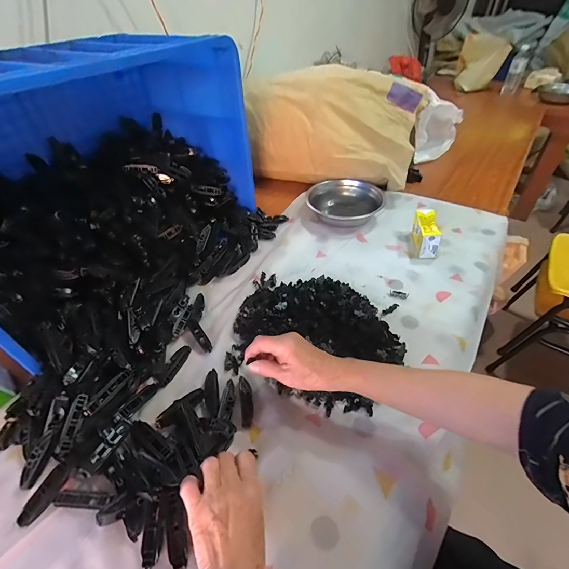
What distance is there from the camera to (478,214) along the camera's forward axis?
80.1 cm

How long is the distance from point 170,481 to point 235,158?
2.208 ft

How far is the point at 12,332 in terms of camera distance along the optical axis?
0.47 m

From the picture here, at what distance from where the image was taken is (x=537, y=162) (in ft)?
6.16

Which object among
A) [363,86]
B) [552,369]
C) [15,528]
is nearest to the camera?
[15,528]

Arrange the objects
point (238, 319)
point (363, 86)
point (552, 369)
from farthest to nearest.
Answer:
point (552, 369), point (363, 86), point (238, 319)

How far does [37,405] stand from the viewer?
1.454 feet

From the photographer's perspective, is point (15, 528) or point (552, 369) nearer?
point (15, 528)

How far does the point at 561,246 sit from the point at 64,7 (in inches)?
58.53

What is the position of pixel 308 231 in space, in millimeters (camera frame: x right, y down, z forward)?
(62, -136, 804)

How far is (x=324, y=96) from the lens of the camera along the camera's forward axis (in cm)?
83.1

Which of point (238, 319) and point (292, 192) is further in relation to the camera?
point (292, 192)

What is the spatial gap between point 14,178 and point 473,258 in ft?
3.13

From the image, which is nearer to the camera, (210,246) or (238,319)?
(238,319)

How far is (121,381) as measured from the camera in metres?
0.50

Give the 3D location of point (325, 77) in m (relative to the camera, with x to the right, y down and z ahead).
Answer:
(0.108, -0.549, 0.826)

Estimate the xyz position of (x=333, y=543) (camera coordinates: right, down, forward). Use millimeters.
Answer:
(56, 293, 353)

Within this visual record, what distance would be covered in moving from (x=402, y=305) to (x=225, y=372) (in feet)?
1.18

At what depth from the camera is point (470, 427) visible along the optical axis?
346mm

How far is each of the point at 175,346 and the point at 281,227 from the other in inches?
15.96

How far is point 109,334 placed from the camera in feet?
1.71

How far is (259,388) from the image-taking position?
0.50 meters

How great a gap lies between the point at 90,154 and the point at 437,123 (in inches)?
44.94
